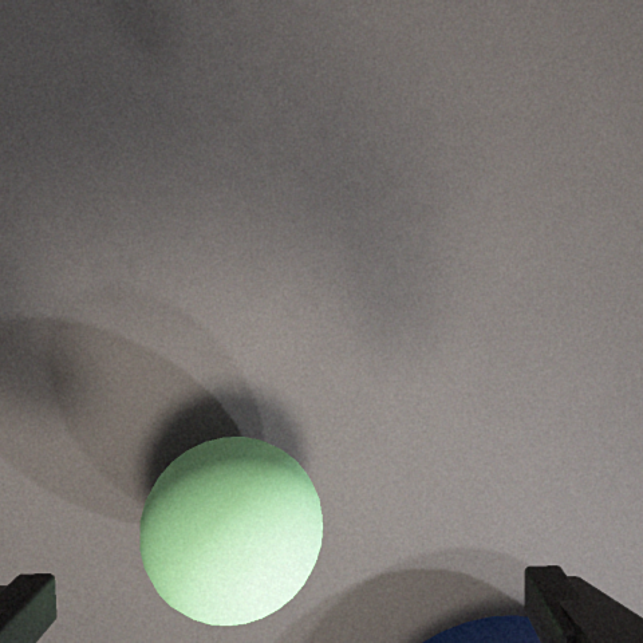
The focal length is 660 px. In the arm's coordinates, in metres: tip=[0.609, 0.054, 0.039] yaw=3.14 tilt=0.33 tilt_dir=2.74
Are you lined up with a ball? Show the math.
Ball: at (231, 531)
Spot straight below the gripper: (259, 504)
Offset right in the image ≈ -0.006 m
Offset up in the image ≈ -0.003 m
Image right, in the arm's axes = (cos(yaw), sin(yaw)) = (cos(3.14), sin(3.14)) = (-1.000, 0.002)
Image up, in the arm's axes = (-sin(yaw), cos(yaw)) = (-0.002, -1.000)
Move = offset right × image right + offset up × image up = -0.006 × (-1.000, 0.002) + (-0.003) × (-0.002, -1.000) = (0.006, 0.003) m
Goal = tip + move = (0.609, 0.054) + (0.006, 0.003) = (0.615, 0.057) m
Length of the move = √(0.006² + 0.003²) = 0.007 m
Lined up (within 0.02 m)? 0.007 < 0.02, so yes
